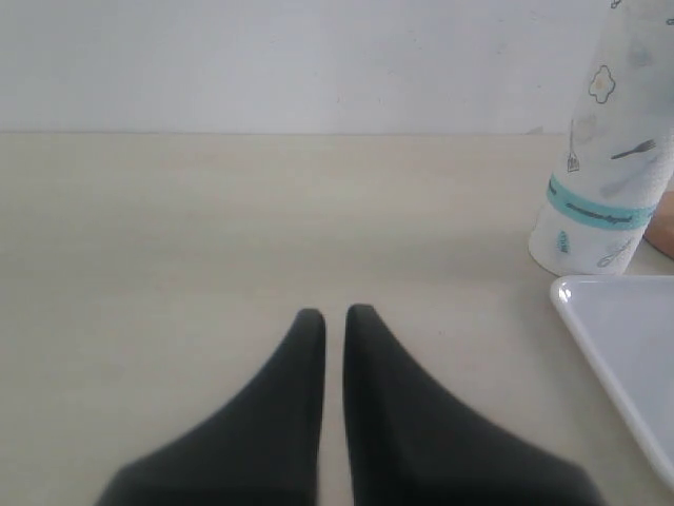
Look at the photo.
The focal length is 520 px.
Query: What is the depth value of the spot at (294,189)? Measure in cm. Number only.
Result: 55.6
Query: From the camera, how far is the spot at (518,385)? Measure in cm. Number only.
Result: 34.4
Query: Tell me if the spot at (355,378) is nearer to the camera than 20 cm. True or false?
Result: True
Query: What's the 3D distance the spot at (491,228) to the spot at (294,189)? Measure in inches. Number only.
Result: 8.1
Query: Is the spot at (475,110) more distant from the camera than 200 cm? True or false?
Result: False
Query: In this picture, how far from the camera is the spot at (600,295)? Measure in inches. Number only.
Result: 16.4
